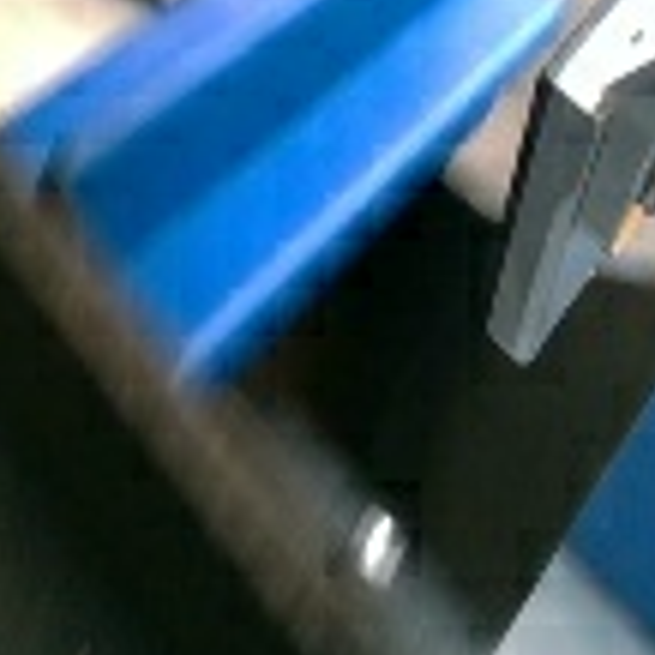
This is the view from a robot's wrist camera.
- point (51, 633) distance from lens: 12.0cm.
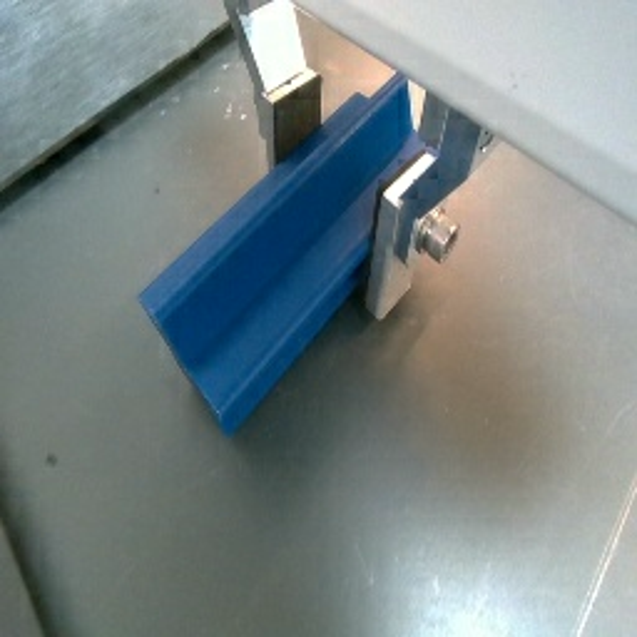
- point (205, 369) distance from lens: 12.2cm.
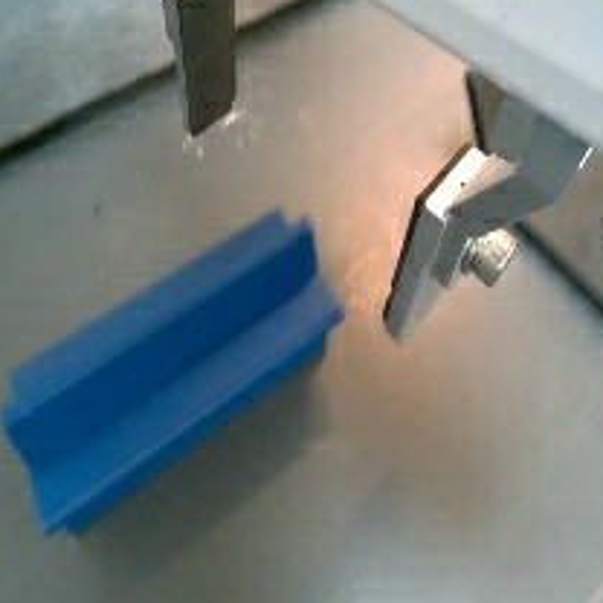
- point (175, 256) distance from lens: 19.3cm.
